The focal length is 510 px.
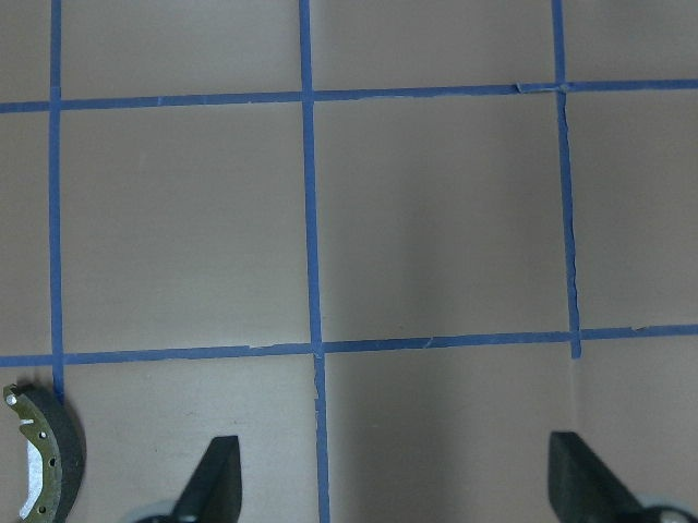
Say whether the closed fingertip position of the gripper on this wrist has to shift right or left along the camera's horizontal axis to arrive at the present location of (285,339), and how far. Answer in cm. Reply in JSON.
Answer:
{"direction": "left", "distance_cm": 7.5}

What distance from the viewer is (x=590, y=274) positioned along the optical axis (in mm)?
480

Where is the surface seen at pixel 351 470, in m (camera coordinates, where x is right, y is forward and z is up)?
(0.000, 0.467, -0.191)

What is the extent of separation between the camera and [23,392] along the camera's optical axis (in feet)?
1.47

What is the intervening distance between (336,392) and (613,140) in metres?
0.36

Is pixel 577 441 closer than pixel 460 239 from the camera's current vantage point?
Yes

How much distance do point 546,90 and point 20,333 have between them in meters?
0.55

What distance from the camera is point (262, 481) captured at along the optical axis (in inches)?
18.32

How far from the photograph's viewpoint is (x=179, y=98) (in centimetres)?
48.4

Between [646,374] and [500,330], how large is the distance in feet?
0.47

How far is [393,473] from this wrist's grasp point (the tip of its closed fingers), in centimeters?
33.7

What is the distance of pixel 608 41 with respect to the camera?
0.49 metres

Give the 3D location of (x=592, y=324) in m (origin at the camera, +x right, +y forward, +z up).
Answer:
(0.227, 0.478, -0.057)

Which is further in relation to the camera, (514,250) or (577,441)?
(514,250)

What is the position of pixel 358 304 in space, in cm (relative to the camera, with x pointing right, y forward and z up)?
(0.6, 47.6, -3.9)

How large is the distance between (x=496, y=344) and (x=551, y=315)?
0.06 m

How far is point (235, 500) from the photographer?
0.14m

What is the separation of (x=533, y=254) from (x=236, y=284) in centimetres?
28.3

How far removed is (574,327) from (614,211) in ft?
0.39

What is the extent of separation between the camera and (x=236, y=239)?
18.81 inches

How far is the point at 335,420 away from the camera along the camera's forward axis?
46.9 centimetres

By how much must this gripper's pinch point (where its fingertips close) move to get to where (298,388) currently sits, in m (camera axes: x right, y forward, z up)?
(-0.062, 0.310, -0.059)

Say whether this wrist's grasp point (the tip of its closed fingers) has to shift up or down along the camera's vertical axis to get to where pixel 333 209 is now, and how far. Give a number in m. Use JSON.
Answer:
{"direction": "up", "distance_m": 0.109}

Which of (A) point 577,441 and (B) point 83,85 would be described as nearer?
(A) point 577,441

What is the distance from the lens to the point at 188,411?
1.535 feet
